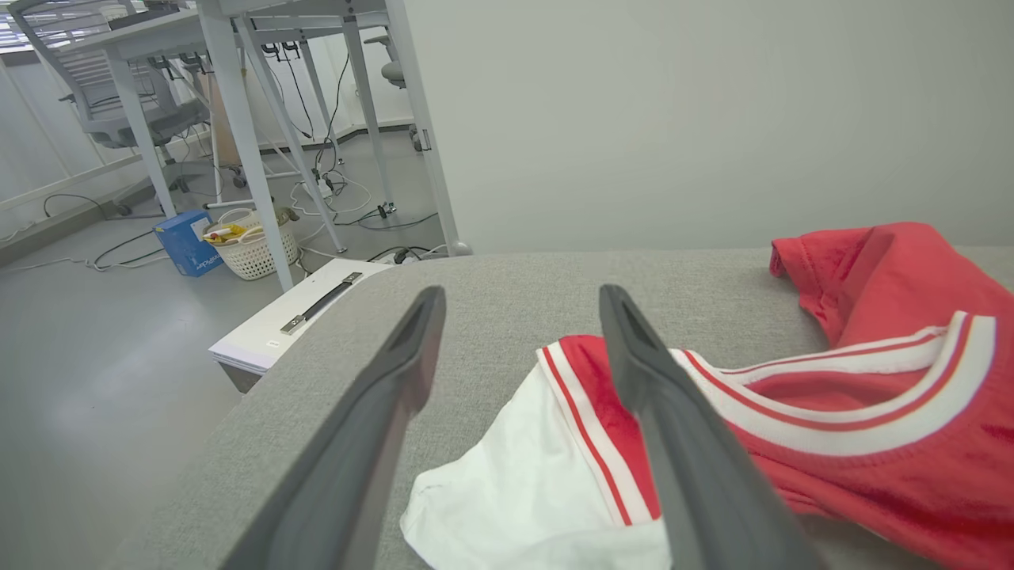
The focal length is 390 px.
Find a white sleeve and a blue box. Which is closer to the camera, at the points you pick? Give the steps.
White sleeve: at (501, 503), depth ~ 19.7 cm
Blue box: at (195, 256), depth ~ 133.2 cm
Comparison: 19.7 < 133.2
Answer: white sleeve
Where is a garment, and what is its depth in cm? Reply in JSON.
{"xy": [871, 422], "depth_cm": 15.9}
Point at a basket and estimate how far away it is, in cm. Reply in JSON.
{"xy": [244, 254], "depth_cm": 121.1}
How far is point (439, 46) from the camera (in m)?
0.552
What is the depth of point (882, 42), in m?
0.423
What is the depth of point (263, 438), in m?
0.274
